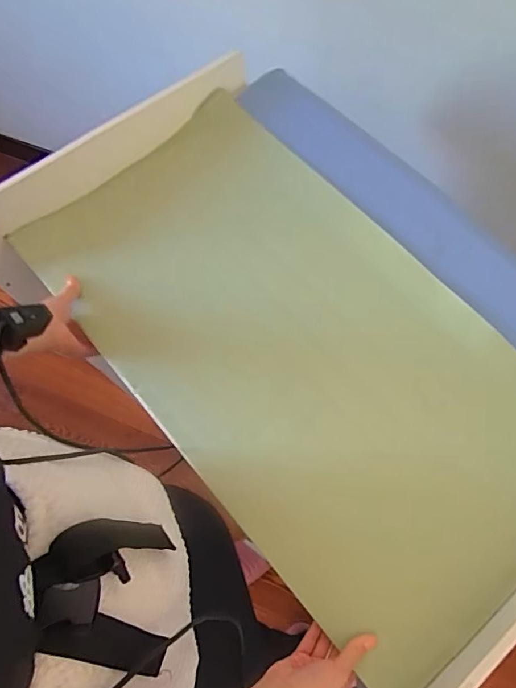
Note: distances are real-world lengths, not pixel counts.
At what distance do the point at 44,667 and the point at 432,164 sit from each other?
1094 millimetres

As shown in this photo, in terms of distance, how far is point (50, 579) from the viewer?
12.82 inches

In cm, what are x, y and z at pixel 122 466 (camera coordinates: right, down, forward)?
(-14.1, 14.2, 51.9)

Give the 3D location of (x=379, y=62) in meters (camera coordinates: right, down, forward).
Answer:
(0.219, -0.465, 0.828)

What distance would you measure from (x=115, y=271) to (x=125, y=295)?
0.133 feet

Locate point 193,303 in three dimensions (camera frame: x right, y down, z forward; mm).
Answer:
(-81, -46, 686)

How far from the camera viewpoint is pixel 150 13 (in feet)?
3.925

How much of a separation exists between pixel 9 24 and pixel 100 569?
1.457 metres

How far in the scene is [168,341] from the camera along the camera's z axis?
26.34 inches

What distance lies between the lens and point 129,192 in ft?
2.460

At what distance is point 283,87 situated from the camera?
777 mm

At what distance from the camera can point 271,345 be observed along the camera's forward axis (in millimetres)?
641

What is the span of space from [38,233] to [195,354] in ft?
1.002

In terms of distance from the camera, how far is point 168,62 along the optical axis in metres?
1.271

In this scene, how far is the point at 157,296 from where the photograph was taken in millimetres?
697

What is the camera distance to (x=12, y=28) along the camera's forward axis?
1371 mm

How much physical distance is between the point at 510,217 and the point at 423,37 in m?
0.658
